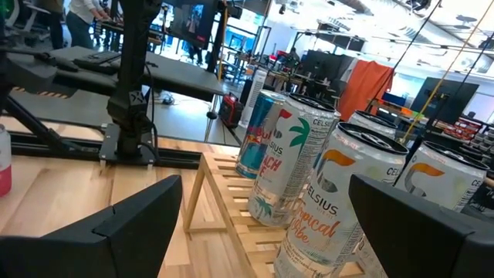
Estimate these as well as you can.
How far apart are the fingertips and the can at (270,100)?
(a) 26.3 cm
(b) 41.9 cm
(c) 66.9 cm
(a)
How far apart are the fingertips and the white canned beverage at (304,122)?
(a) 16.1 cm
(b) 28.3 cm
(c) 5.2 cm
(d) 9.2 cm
(a)
